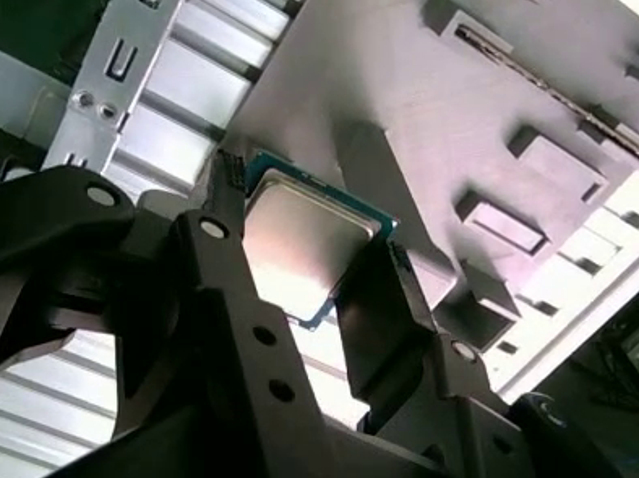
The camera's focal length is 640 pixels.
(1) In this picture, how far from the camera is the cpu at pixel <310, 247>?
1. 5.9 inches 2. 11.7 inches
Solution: 1
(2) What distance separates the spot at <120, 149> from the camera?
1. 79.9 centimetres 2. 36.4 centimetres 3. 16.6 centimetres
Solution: 2
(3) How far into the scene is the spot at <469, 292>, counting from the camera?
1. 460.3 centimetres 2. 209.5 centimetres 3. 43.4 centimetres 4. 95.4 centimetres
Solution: 3
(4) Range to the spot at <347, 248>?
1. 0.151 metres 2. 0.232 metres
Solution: 1
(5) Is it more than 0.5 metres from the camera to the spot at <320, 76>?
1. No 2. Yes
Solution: 1
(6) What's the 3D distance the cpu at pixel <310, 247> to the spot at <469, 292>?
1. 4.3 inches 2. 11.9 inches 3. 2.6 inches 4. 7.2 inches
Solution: 2
